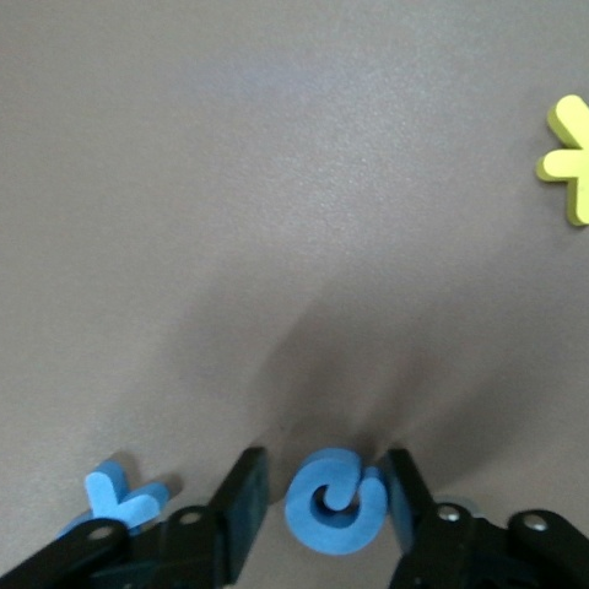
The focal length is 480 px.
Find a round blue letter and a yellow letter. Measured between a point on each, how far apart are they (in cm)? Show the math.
Round blue letter: pixel (330, 503), depth ~ 14.4 cm
Yellow letter: pixel (587, 173), depth ~ 13.5 cm
Offset in the image plane ~ 12.3 cm
Depth offset = 14.4 - 13.5 = 0.9 cm
Straight-line distance = sqrt(offset in the image plane**2 + depth offset**2) = sqrt(12.3**2 + 0.9**2) = 12.3 cm
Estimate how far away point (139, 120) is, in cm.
14.2
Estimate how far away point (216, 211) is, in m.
0.145
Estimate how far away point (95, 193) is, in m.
0.144
